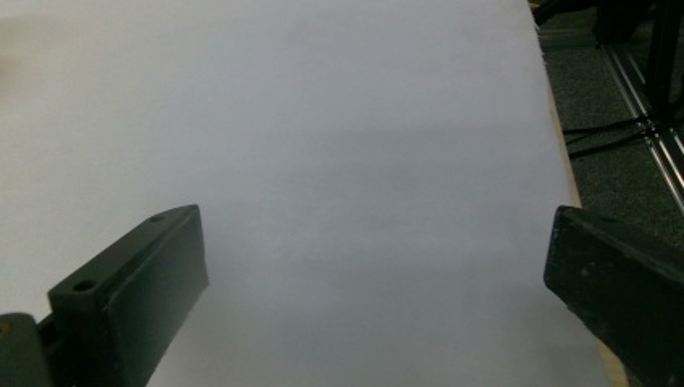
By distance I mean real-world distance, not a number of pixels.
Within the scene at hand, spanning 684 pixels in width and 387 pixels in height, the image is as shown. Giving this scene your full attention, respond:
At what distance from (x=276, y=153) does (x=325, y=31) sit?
0.093m

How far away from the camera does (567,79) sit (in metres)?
1.195

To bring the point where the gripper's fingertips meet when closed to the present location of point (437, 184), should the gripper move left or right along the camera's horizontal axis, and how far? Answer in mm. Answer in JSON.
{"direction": "right", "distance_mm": 31}

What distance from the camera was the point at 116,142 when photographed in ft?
0.585

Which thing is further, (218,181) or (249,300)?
(218,181)

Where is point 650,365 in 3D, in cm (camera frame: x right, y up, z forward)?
(5.9, -3.2, 6.6)

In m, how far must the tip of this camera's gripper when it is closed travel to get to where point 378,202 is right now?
0.032

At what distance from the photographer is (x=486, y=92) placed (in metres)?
0.168

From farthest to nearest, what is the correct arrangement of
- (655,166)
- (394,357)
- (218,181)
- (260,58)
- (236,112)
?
1. (655,166)
2. (260,58)
3. (236,112)
4. (218,181)
5. (394,357)

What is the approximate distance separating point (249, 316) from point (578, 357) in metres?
0.107

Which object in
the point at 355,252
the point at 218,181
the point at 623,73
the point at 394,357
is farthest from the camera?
the point at 623,73

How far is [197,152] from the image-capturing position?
0.551 feet

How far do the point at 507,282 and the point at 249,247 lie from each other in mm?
96

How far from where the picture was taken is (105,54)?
0.225m

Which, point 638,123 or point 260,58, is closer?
point 260,58

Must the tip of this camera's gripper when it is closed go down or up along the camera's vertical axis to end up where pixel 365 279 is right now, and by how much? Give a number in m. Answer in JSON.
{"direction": "down", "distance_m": 0.023}

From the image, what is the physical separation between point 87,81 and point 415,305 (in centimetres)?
22.7

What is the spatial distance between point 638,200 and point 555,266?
1141 mm

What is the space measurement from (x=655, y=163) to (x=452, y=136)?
119.4 centimetres

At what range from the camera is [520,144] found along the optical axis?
150 millimetres

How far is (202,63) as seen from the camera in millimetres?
205

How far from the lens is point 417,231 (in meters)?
0.134

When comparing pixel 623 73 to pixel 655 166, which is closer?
pixel 655 166

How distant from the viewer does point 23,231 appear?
0.509 feet

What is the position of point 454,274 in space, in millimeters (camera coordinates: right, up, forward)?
(40, -29, 124)

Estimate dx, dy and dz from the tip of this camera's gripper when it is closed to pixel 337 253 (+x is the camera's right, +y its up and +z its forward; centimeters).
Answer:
(-1.0, -1.4, 2.1)

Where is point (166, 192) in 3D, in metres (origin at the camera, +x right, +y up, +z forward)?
(-0.078, 0.001, 0.157)
